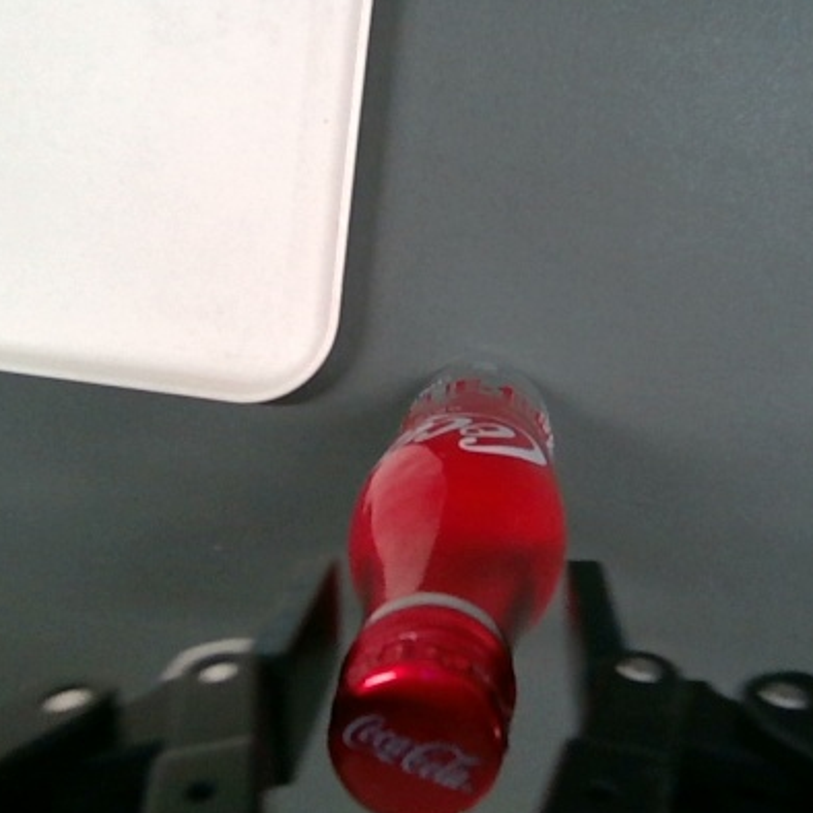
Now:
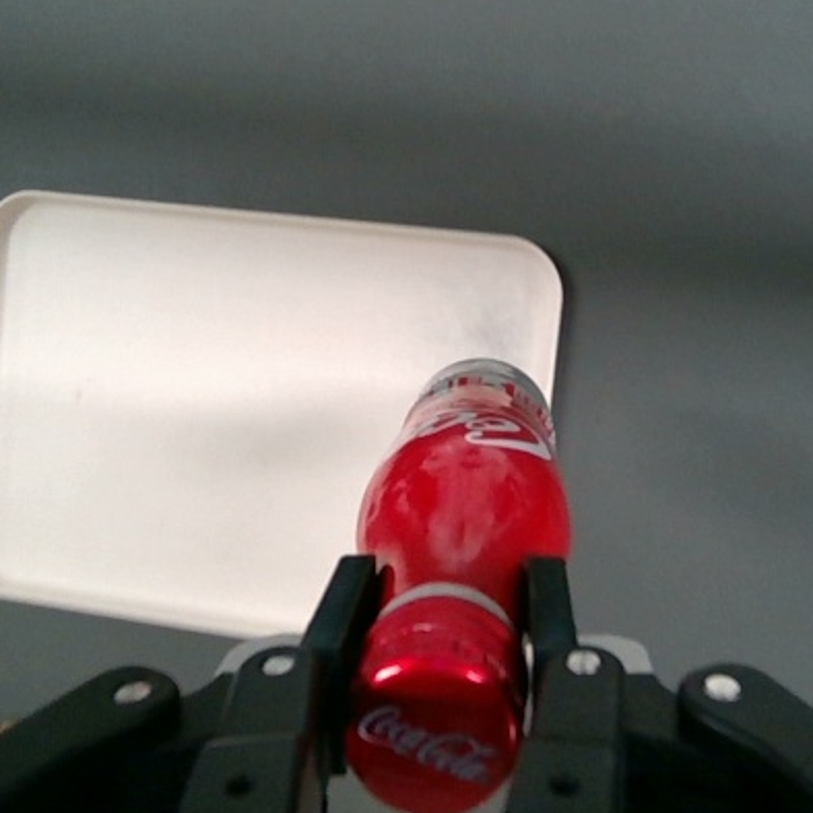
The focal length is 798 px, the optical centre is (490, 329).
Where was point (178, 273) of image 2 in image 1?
out of view
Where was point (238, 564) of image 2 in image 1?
out of view
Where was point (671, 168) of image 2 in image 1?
out of view
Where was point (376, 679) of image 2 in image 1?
moved
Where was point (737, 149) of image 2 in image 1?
out of view
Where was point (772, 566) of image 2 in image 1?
[768, 218]
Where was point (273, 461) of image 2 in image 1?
out of view
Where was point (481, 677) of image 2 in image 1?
moved
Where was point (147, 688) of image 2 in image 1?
on the gripper
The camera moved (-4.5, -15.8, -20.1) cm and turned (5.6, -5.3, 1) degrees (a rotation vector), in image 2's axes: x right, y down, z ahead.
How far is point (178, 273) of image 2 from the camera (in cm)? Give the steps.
Same point in image 1: out of view, so can't triangulate
Depth by eye ≈ 51.1 cm
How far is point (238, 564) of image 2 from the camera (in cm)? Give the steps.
Same point in image 1: out of view, so can't triangulate
Depth by eye ≈ 51.1 cm
